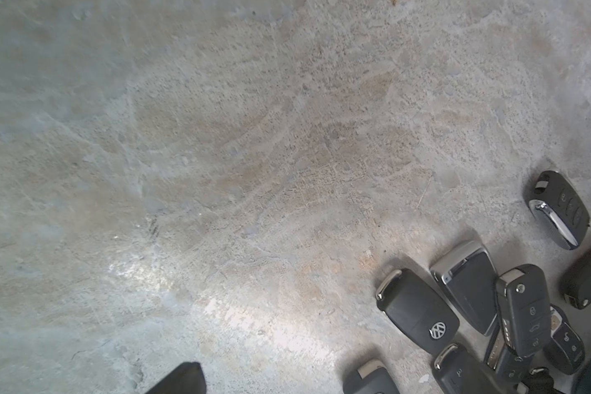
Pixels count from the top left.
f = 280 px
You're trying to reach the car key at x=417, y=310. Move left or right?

For the car key at x=417, y=310, it's right.

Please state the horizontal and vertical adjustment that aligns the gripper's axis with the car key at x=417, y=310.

You'd move 54 millimeters to the right and 44 millimeters down.

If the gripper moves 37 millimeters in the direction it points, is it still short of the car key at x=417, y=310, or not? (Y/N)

Y

